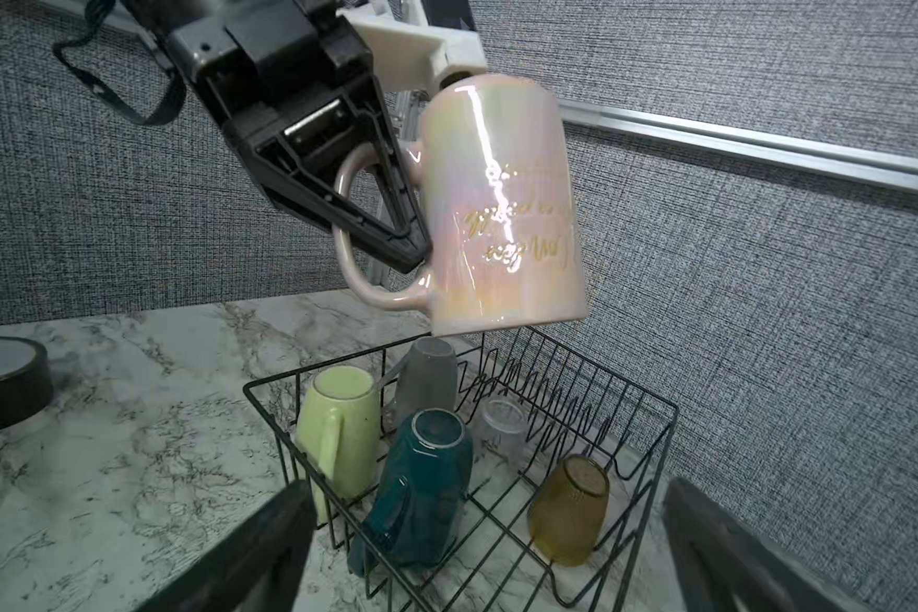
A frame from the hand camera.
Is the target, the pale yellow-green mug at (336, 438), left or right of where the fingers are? left
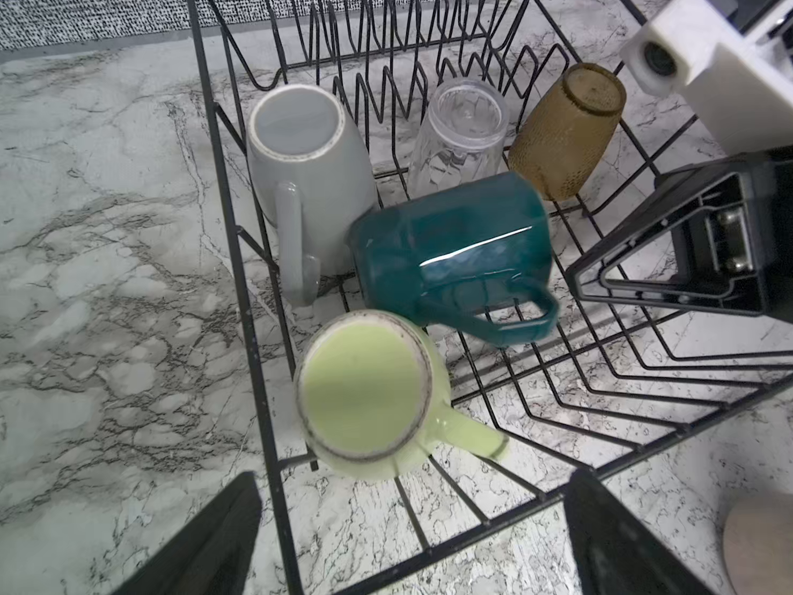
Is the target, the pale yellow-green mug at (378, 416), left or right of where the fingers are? left
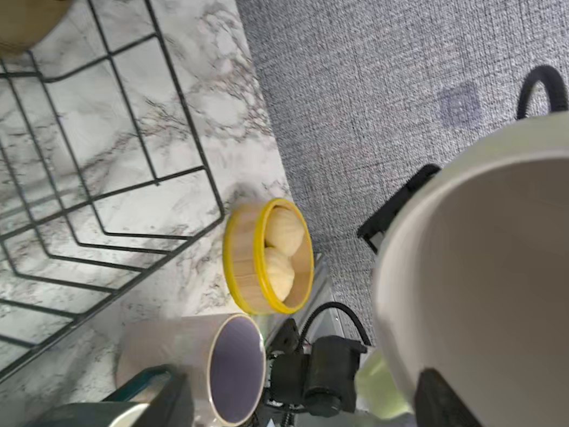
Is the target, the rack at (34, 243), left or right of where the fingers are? left
